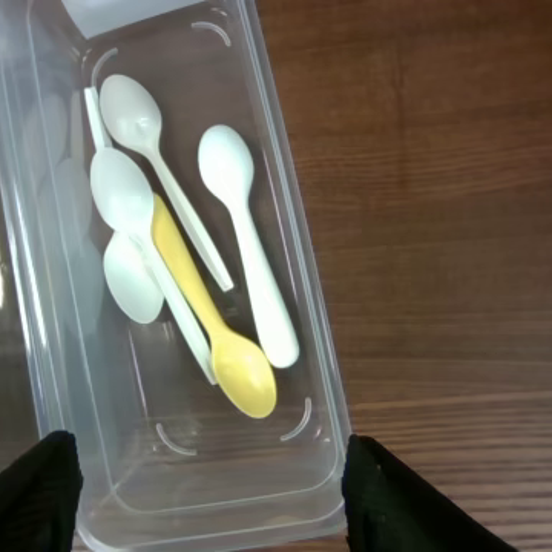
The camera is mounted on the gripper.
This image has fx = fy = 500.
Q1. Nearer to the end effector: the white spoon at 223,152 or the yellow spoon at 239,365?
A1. The yellow spoon.

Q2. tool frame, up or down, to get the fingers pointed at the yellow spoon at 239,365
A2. Down.

